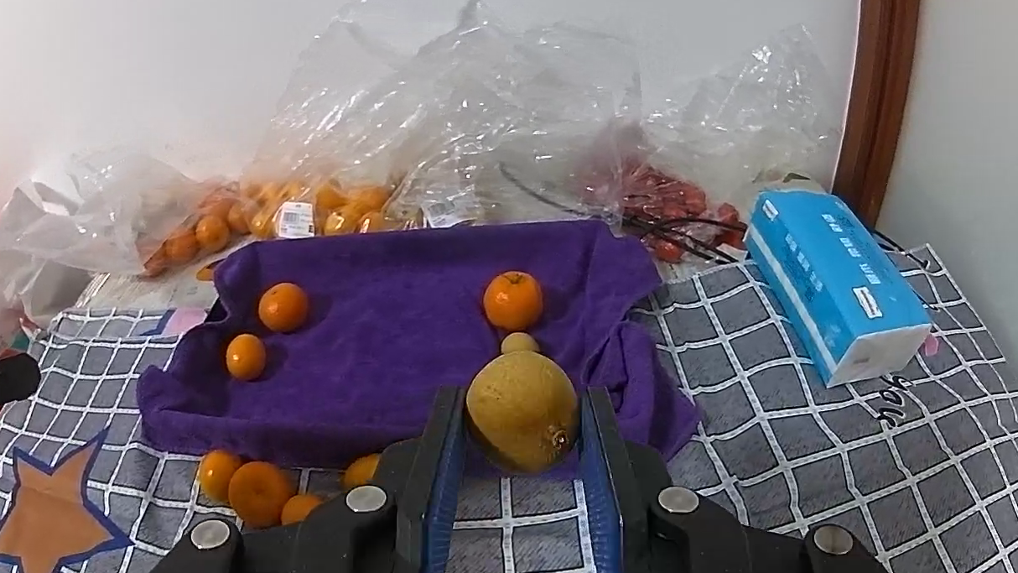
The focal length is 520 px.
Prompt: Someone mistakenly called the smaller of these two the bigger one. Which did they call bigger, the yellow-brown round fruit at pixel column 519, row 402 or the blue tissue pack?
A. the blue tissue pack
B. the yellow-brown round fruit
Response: B.

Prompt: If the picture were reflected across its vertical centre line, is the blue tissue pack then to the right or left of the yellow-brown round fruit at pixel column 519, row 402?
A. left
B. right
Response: A.

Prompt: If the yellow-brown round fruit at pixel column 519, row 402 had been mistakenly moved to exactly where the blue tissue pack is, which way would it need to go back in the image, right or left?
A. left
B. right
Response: A.

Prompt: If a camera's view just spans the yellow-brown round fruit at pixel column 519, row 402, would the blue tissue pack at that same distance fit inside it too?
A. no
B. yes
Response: A.

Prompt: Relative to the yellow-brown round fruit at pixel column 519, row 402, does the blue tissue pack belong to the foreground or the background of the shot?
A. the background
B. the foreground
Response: A.

